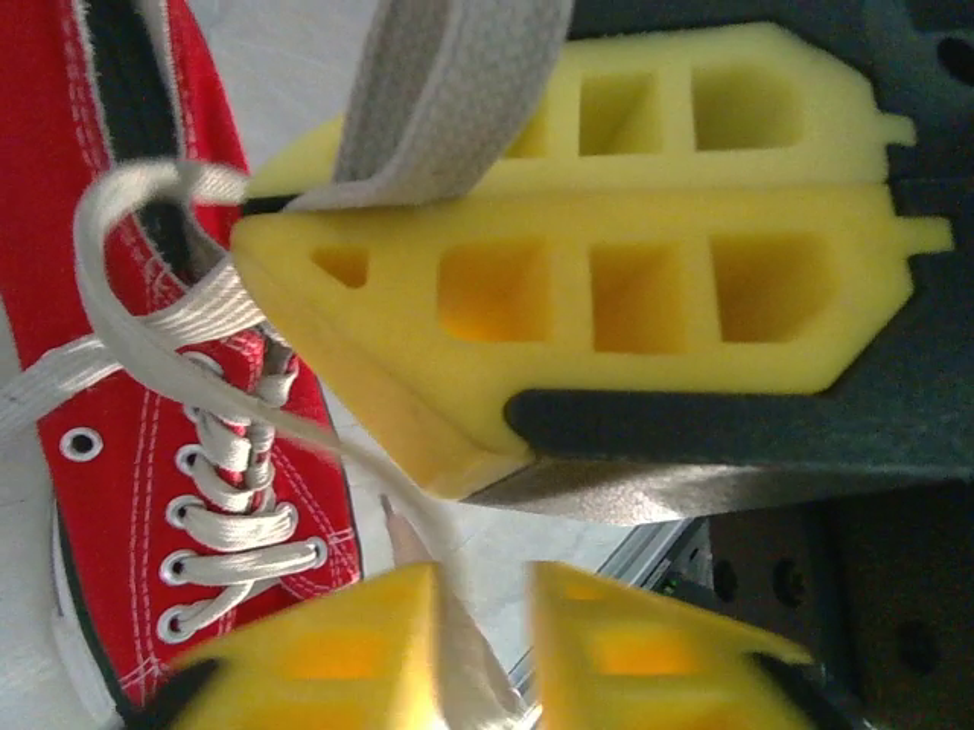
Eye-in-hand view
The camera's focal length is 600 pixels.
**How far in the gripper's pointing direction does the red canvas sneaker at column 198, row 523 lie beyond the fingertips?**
approximately 51 millimeters

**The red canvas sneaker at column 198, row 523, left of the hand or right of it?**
left

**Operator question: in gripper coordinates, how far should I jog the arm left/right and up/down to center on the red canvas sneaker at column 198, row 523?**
left by 72 millimeters, down by 30 millimeters

